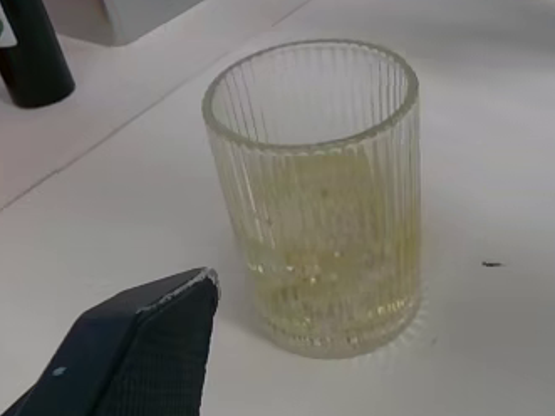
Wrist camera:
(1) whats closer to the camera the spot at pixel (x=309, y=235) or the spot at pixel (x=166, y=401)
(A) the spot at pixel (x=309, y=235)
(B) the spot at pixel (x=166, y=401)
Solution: B
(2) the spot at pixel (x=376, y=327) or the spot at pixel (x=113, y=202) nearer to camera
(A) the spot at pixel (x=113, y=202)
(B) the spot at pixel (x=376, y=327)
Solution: B
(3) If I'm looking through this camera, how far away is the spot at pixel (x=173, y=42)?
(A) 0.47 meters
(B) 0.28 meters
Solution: A
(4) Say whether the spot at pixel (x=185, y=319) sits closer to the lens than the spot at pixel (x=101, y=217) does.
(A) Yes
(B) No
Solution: A
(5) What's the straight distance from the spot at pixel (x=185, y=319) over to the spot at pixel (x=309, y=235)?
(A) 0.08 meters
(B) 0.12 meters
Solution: B
